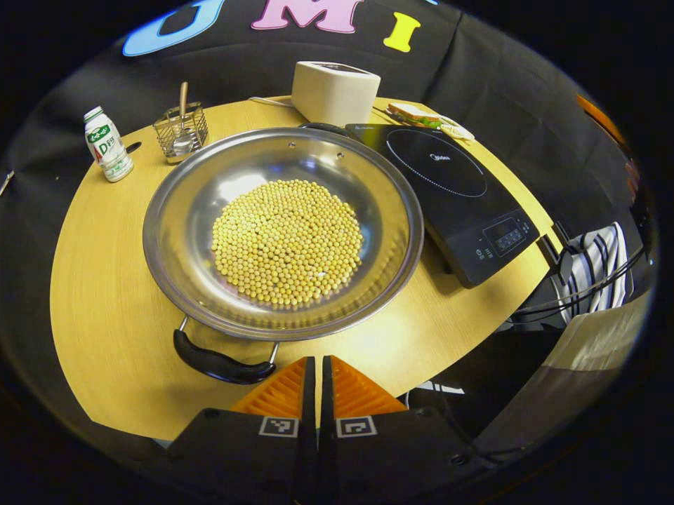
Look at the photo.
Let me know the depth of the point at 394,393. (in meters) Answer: 0.183 m
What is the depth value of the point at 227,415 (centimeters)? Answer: 5.7 cm
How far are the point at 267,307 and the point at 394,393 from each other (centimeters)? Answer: 16.5 cm
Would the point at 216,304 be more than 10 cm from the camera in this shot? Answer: yep
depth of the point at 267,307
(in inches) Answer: 7.7 in
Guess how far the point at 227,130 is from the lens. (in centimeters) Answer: 37.2 cm
